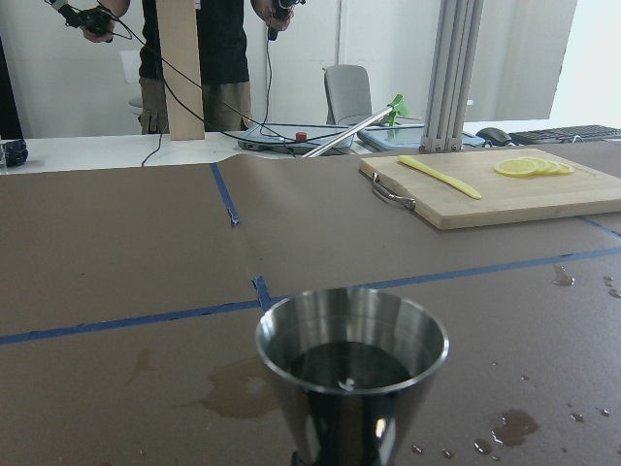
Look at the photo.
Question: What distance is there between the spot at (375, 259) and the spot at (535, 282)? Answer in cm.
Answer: 14.3 cm

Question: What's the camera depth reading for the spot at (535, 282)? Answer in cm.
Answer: 40.2 cm

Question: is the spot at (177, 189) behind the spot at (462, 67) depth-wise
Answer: no

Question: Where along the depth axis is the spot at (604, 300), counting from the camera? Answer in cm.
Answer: 37.6 cm

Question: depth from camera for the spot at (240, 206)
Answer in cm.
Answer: 54.6 cm

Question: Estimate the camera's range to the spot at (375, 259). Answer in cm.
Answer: 43.1 cm

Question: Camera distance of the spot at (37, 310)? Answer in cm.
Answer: 34.4 cm

